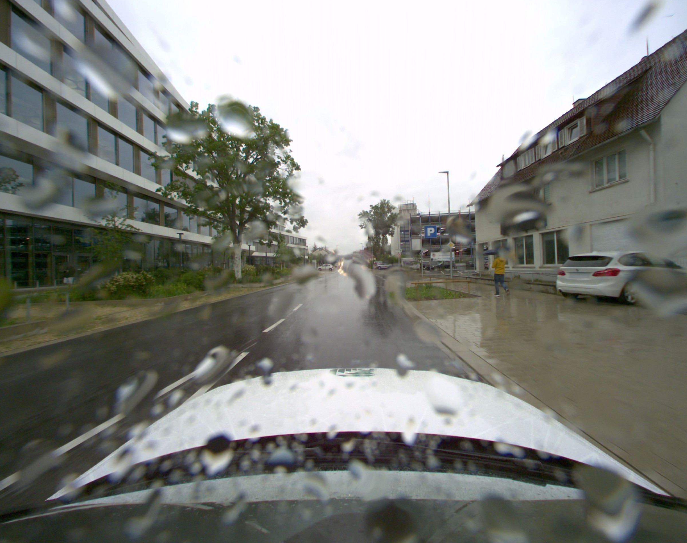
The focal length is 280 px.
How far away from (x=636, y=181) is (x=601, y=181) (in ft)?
6.58

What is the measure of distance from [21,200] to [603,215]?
3411 cm

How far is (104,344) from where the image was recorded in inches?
464

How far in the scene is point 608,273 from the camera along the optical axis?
25.5ft

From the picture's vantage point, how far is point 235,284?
1923cm

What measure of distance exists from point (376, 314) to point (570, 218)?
13.0 metres

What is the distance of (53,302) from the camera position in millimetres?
11277

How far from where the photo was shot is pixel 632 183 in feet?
36.3

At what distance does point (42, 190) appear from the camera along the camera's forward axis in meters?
20.4

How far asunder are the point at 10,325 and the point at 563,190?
21647 millimetres

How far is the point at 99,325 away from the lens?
293 inches

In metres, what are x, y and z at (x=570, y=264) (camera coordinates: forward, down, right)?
(8.66, -0.21, 7.21)

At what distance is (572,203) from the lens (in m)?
14.1

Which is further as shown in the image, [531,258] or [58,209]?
[58,209]

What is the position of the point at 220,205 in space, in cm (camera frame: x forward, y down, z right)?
(1984, -469, -886)

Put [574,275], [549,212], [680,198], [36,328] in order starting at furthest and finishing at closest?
[549,212] → [680,198] → [574,275] → [36,328]

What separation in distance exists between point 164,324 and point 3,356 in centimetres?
698

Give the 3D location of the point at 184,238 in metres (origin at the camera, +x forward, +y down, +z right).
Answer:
(36.89, -4.32, -21.12)

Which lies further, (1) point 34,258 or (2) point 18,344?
(1) point 34,258

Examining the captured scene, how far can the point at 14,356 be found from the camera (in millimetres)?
5185

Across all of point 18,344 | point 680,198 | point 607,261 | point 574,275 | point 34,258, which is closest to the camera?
point 18,344

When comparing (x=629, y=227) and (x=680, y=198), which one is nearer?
(x=680, y=198)

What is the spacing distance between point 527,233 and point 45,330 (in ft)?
73.0
